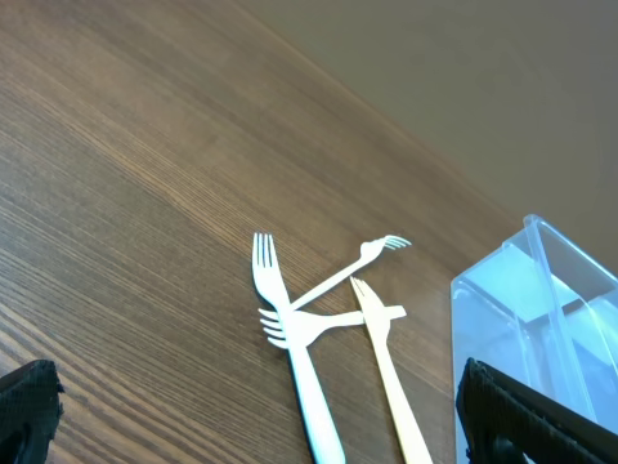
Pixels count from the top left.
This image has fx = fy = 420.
**how far is the hand from the white fork at (393, 242) at the finger tips**
327 millimetres

